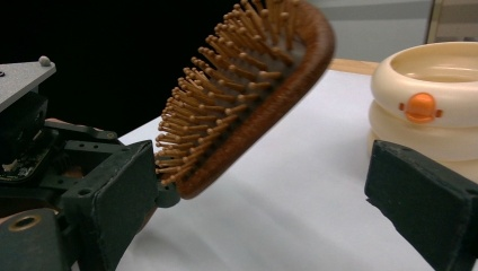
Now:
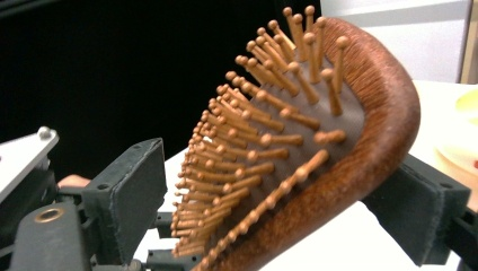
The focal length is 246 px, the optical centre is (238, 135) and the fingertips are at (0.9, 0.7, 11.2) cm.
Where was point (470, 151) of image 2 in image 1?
[399, 96]
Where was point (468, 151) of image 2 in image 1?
[397, 96]
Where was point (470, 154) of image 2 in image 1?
[398, 98]
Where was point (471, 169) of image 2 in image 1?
[398, 113]
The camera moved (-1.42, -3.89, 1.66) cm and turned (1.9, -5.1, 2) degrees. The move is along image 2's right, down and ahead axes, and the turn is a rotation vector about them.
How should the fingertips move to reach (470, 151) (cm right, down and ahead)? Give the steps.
Match in image 1: (399, 96)
Lens distortion: small
Without the rotation = (399, 96) rotated by (-1.9, 5.1, -2) degrees = (430, 96)
Shift in y = 96 - 151 = -55 px
Pixels from centre = 96 - 135 = -39 px
Depth = (focal length * move down - pixels from centre * move ahead) / shift = (246 * (-3.89) - (-39) * 1.66) / (-55) = (-956.94 - (-64.74)) / (-55) = -892.2 / (-55) = 16.2 cm
Right of the camera = (x - centre x) * depth / focal length = (470 - 238) * 16.2 / 246 = 15.3 cm
Down from the camera = (y - centre y) * depth / focal length = (151 - 135) * 16.2 / 246 = 1.1 cm
Offset = (right, down, depth) - fingertips = (15.3, 1.1, 16.2) - (0.9, 0.7, 11.2) = (14.4, 0.4, 5.0) cm
Between the fingers? no
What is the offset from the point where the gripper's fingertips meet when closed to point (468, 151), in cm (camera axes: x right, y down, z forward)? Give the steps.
Match in image 1: (397, 96)
Lens distortion: small
Without the rotation = (397, 96) rotated by (-1.9, 5.1, -2) degrees = (428, 96)
Shift in y = 96 - 151 = -55 px
Pixels from centre = 96 - 135 = -39 px
Depth = (focal length * move down - pixels from centre * move ahead) / shift = (246 * (-3.89) - (-39) * 1.66) / (-55) = (-956.94 - (-64.74)) / (-55) = -892.2 / (-55) = 16.2 cm
Right of the camera ≈ 15.3 cm
Down from the camera ≈ 1.1 cm
Offset = (right, down, depth) - fingertips = (15.3, 1.1, 16.2) - (0.9, 0.7, 11.2) = (14.4, 0.4, 5.0) cm
Between the fingers? no
